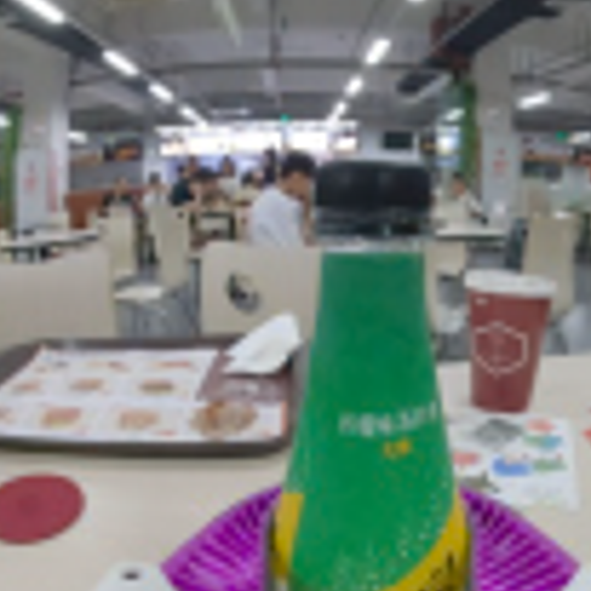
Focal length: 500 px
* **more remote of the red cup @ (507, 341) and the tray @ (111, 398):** The tray.
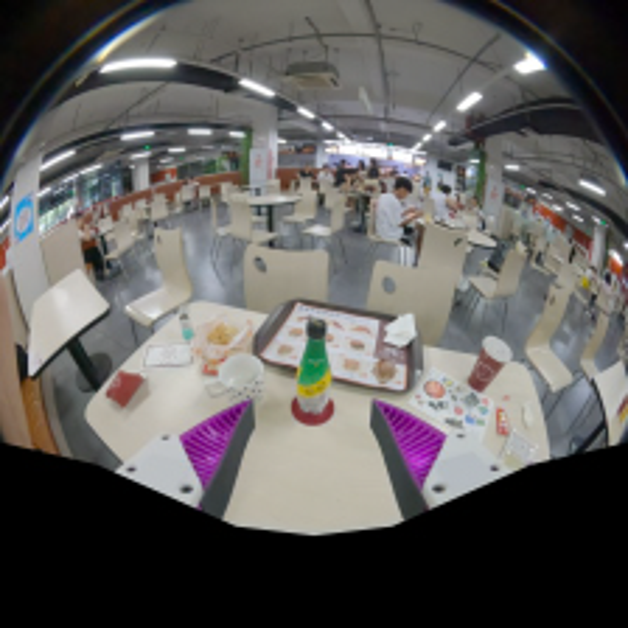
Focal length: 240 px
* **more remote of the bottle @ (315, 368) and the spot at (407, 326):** The spot at (407, 326).
